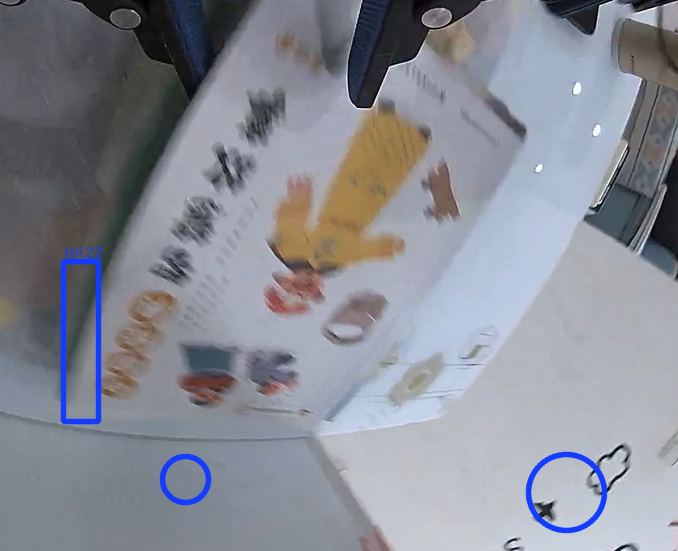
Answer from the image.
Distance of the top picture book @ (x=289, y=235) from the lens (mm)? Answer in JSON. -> {"result_mm": 155}
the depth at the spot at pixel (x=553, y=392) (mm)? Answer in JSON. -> {"result_mm": 1131}
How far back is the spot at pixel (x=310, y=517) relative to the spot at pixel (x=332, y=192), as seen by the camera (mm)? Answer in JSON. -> {"result_mm": 163}
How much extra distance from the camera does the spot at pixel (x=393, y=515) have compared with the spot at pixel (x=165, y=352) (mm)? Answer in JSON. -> {"result_mm": 1210}
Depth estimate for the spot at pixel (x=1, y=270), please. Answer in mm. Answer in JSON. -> {"result_mm": 152}
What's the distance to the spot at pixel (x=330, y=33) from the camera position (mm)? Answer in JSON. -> {"result_mm": 112}
